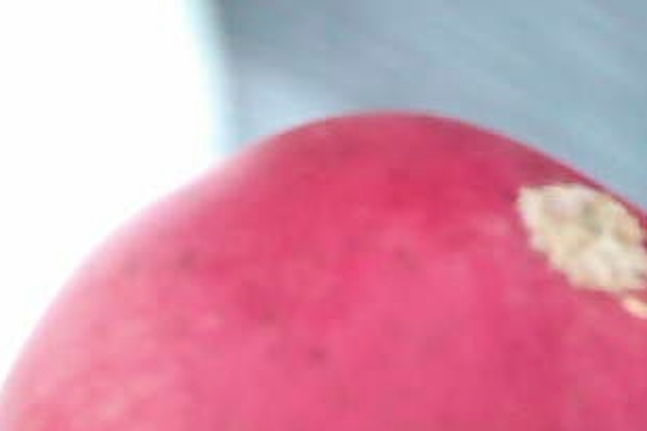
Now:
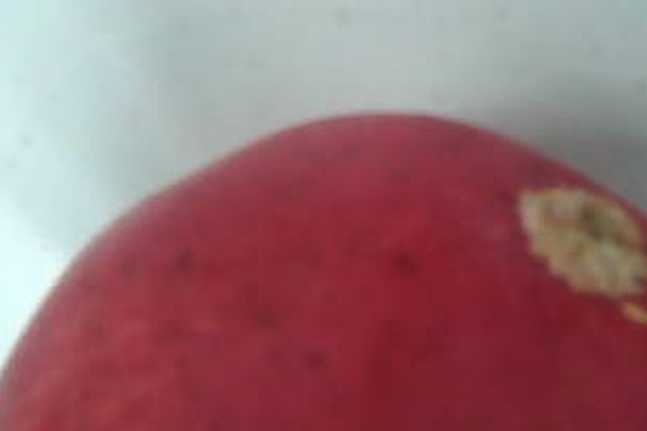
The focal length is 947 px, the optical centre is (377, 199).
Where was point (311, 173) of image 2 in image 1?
moved
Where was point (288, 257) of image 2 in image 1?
moved
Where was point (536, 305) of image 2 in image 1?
moved
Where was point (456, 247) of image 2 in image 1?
moved
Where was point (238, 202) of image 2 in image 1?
moved
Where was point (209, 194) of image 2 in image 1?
moved
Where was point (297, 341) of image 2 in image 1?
moved
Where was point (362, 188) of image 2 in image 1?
moved
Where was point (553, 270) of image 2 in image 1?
moved
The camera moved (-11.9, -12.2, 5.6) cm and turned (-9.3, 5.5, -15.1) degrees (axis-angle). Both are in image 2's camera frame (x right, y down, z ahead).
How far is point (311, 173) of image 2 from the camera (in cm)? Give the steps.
Match in image 1: it moved, so can't triangulate
Estimated depth ≈ 7.9 cm
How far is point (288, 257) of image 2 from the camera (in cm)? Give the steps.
Match in image 1: it moved, so can't triangulate
Estimated depth ≈ 7.4 cm
